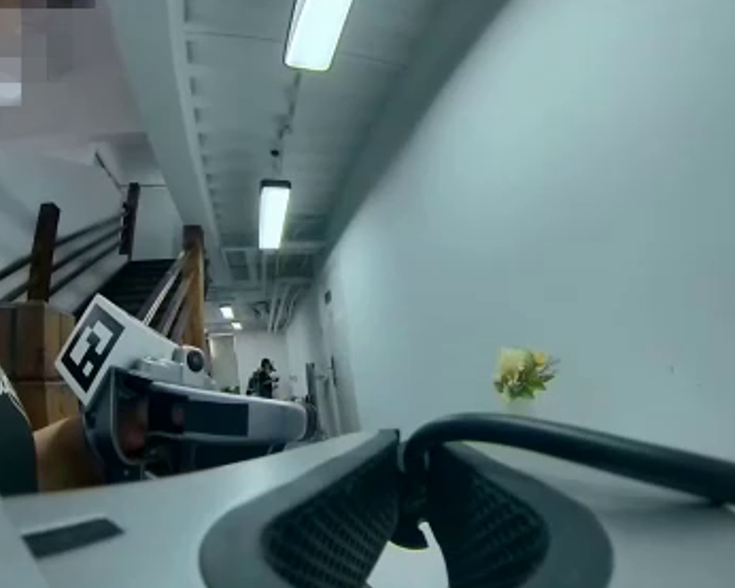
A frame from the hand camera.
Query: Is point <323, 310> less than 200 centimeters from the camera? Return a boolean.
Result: false
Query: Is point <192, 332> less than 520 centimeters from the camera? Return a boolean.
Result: true
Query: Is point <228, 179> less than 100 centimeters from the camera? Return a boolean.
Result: false
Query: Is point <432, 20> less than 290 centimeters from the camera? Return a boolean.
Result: true
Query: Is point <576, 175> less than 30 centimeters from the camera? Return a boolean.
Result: false
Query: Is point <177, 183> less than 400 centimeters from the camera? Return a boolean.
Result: true
